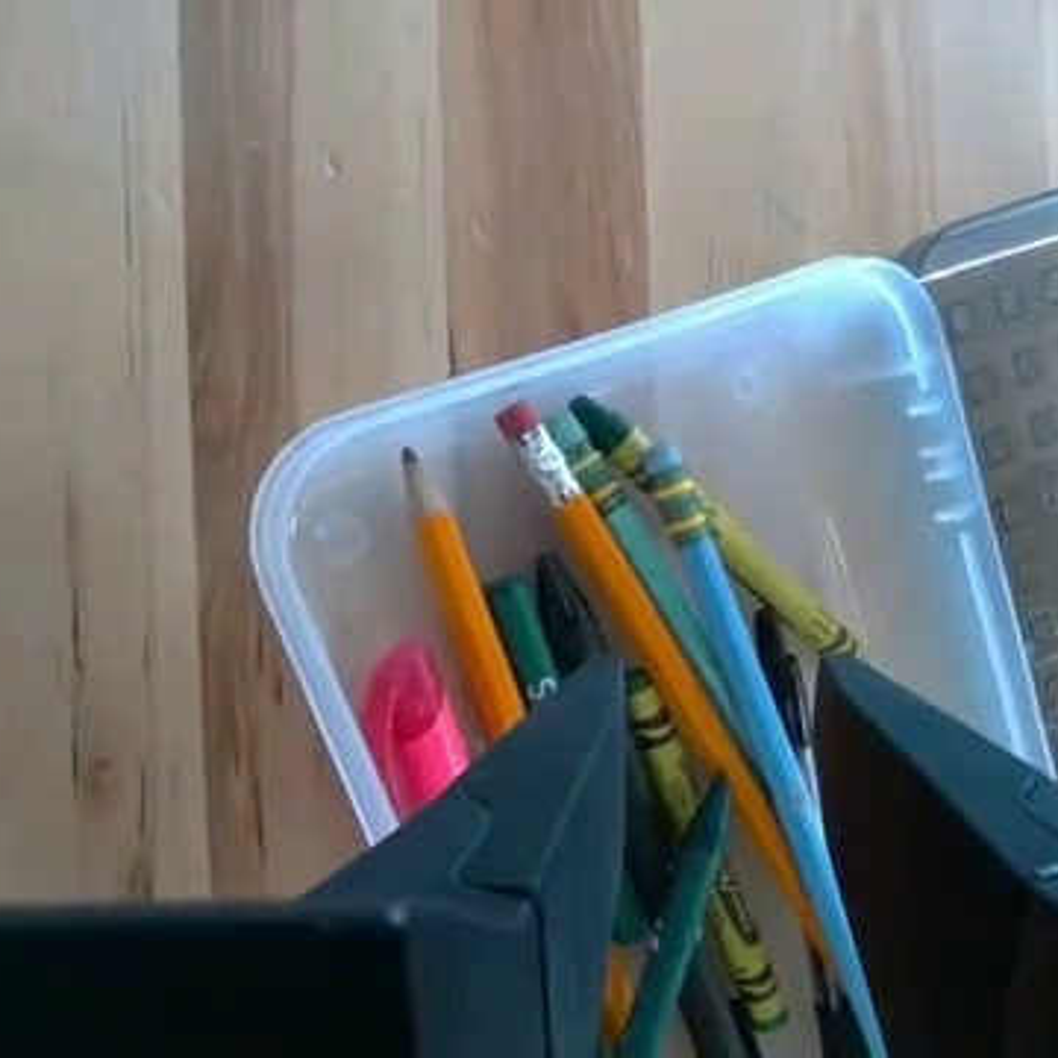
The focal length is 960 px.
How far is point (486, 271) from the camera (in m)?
0.176
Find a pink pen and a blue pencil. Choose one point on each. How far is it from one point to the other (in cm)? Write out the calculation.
Pink pen: at (412, 733), depth ≈ 15.8 cm
Blue pencil: at (674, 489), depth ≈ 18.2 cm
Difference across the image ≈ 6.1 cm
Depth difference = 18.2 − 15.8 = 2.4 cm
Total distance = √(difference across the image² + depth difference²) = √(6.1² + 2.4²) = 6.6 cm
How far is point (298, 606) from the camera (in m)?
0.158
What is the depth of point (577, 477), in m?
0.176
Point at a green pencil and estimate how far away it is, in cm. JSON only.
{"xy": [700, 853], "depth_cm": 18.2}
